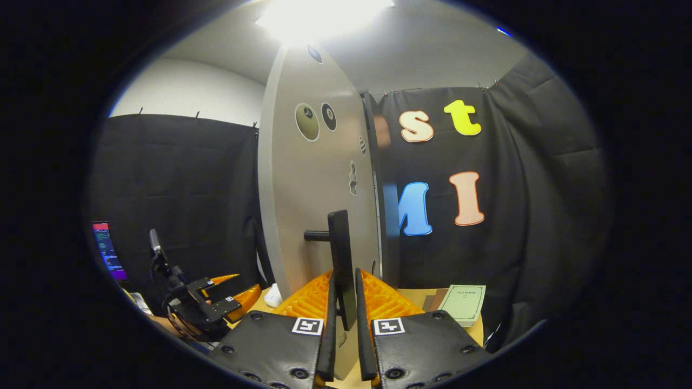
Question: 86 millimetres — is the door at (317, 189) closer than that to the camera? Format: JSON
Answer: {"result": false}

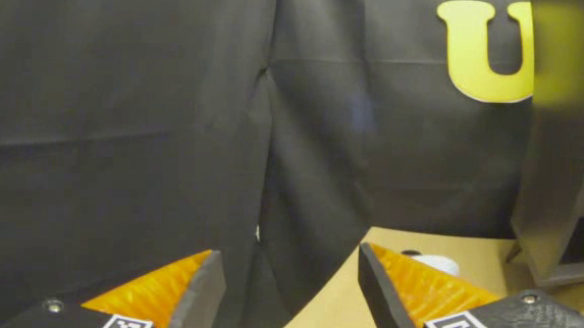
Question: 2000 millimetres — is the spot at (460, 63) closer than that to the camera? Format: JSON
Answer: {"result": true}

